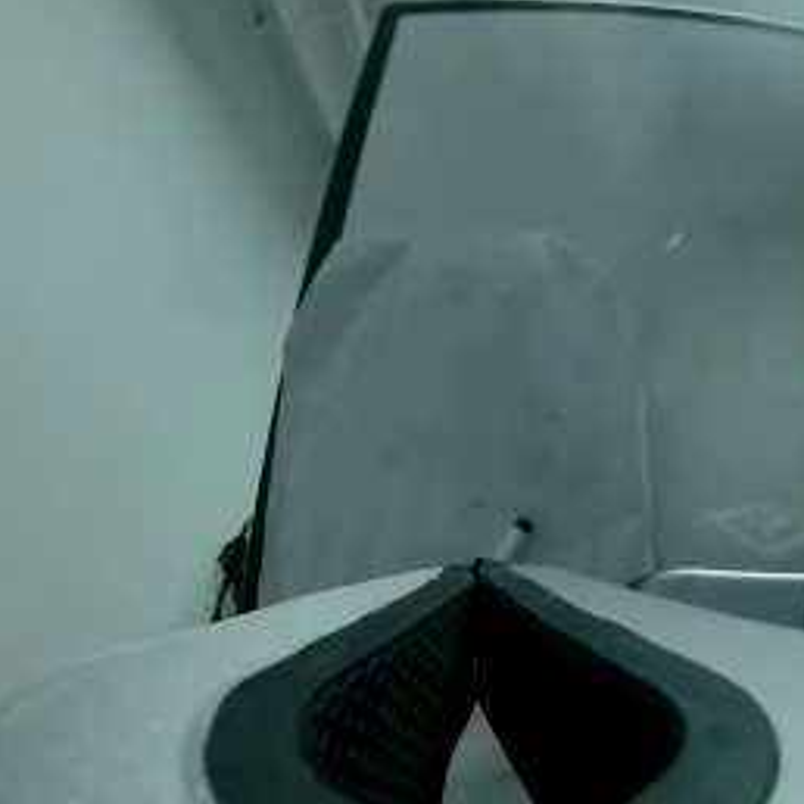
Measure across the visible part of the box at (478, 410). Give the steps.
True size ≈ 21.2 cm
Edges: (277, 423), (644, 401)
Size in pixels = √((644 − 277)² + (423 − 401)²) = 368 px
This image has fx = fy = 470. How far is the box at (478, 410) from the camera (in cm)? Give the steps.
Depth = focal length × true size ÷ size in pixels = 470 × 21.2 ÷ 368 = 27.1 cm
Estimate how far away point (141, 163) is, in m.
1.485
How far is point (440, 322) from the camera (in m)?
0.275
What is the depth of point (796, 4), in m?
1.664
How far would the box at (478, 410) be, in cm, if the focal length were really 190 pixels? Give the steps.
Depth = focal length × true size ÷ size in pixels = 190 × 21.2 ÷ 368 = 10.9 cm
